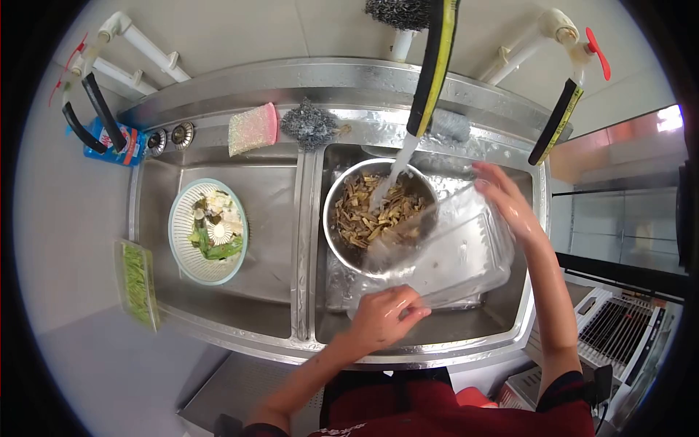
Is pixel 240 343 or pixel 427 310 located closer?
pixel 427 310

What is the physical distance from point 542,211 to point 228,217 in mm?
864

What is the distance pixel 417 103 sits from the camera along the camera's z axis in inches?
6.98

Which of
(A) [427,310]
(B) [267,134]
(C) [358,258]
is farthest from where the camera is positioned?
(C) [358,258]

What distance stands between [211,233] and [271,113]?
0.44 meters

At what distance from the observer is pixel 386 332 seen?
245mm

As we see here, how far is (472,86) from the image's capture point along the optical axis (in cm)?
30.4

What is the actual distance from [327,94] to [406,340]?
0.56 metres

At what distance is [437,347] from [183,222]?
78.5cm

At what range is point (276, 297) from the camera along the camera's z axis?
0.62 metres

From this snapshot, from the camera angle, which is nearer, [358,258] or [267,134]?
[267,134]

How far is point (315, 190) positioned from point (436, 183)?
0.37m

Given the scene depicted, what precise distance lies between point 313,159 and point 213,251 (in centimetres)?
45.5

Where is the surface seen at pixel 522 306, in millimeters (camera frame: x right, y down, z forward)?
(429, 227, 417)

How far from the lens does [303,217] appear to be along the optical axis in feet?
1.34

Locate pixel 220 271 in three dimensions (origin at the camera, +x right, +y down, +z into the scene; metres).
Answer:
(-0.391, 0.157, 0.553)

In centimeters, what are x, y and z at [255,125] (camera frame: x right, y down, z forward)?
(-19.7, -18.2, 38.8)

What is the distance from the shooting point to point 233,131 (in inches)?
15.30

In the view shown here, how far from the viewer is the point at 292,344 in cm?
40.8

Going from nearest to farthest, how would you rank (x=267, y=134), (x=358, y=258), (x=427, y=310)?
1. (x=427, y=310)
2. (x=267, y=134)
3. (x=358, y=258)

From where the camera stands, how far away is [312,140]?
0.38 metres

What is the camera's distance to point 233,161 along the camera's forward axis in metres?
0.57
